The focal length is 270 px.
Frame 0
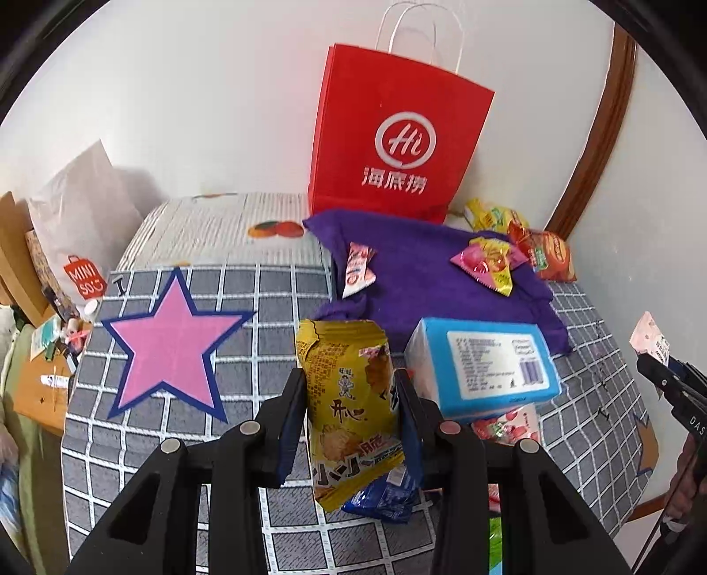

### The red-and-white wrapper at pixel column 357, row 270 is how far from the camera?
Roughly 29.2 centimeters.

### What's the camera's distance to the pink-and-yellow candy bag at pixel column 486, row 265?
Roughly 36.2 centimeters.

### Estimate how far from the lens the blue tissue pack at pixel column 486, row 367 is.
Roughly 21.1 centimeters.

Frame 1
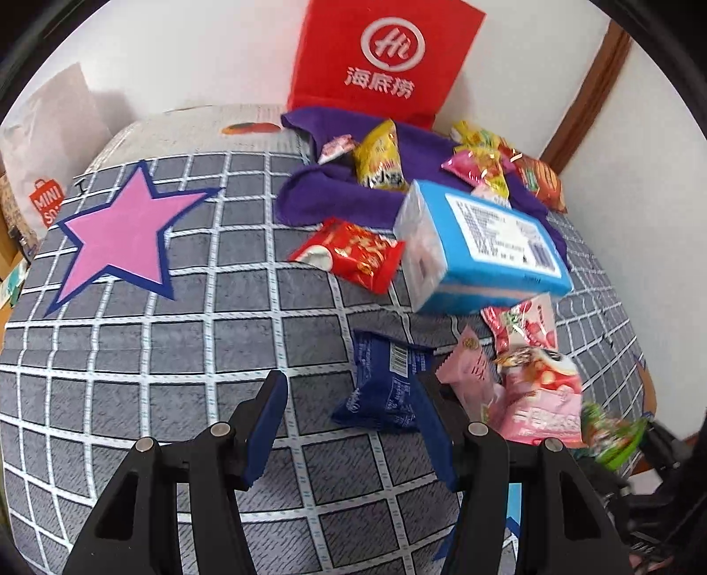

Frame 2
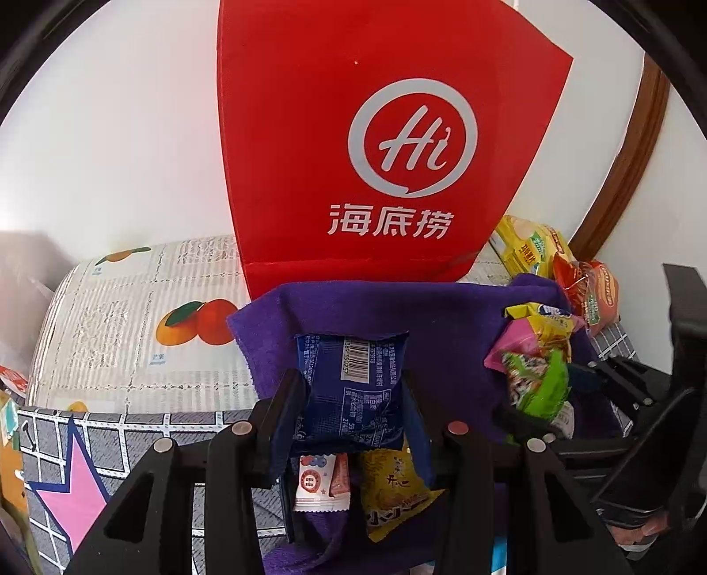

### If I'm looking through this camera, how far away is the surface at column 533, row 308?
Roughly 21.9 centimeters.

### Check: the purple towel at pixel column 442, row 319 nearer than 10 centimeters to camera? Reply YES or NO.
NO.

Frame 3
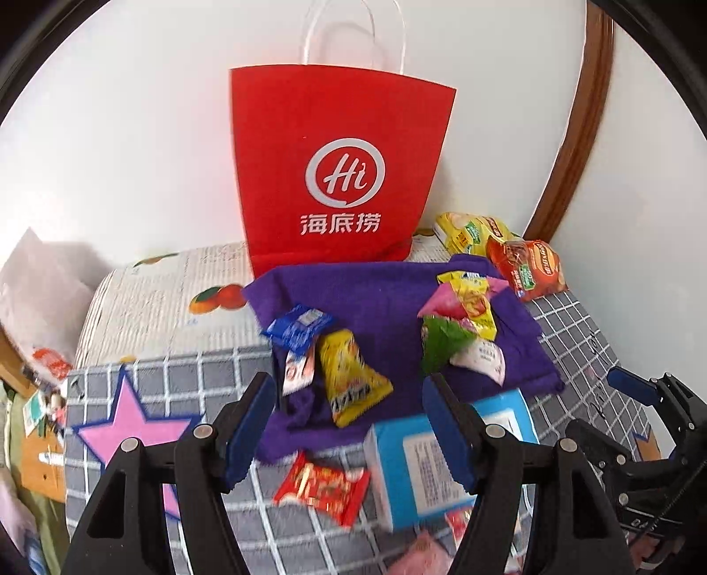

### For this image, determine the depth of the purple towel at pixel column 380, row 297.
Roughly 35.1 centimeters.

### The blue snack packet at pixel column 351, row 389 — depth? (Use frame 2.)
Roughly 10.3 centimeters.

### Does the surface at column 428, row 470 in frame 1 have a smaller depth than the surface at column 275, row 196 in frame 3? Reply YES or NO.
YES.

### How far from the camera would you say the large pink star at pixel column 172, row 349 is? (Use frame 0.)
Roughly 22.8 centimeters.

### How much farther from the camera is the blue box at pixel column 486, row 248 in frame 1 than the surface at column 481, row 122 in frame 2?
3.9 centimeters.

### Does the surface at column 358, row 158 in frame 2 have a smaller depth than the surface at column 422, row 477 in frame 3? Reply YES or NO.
YES.

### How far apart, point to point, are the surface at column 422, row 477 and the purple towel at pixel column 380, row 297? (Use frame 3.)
Roughly 23.1 centimeters.

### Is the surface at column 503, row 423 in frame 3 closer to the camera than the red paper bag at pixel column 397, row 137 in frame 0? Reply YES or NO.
YES.

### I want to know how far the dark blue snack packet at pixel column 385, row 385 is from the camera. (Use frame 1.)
Roughly 13.7 centimeters.

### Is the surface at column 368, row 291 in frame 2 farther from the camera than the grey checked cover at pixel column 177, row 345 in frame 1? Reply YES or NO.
YES.

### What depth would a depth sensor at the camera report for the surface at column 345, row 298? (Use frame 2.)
Roughly 21.5 centimeters.

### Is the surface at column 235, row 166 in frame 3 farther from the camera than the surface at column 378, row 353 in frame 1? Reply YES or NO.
YES.

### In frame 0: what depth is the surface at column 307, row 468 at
Roughly 18.8 centimeters.

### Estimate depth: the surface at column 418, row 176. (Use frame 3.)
Roughly 28.2 centimeters.

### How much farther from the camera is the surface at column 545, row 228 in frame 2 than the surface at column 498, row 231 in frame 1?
14.0 centimeters.

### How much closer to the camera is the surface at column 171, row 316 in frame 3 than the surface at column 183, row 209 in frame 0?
8.0 centimeters.

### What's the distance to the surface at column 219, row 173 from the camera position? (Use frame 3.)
Roughly 31.8 centimeters.

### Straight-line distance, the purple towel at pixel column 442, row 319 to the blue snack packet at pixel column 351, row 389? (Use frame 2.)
Roughly 16.1 centimeters.

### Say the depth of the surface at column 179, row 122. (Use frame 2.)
Roughly 17.2 centimeters.

